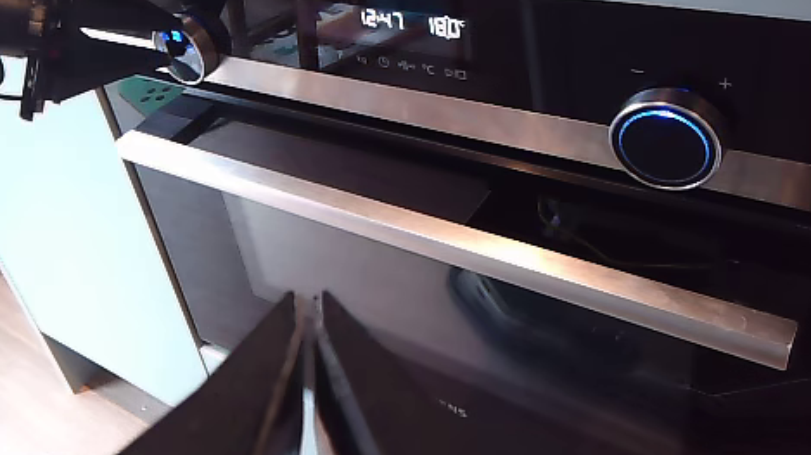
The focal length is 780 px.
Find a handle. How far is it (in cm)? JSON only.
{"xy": [457, 241], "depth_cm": 53.2}
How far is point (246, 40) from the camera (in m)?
0.611
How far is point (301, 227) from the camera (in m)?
0.655
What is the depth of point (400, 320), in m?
0.647
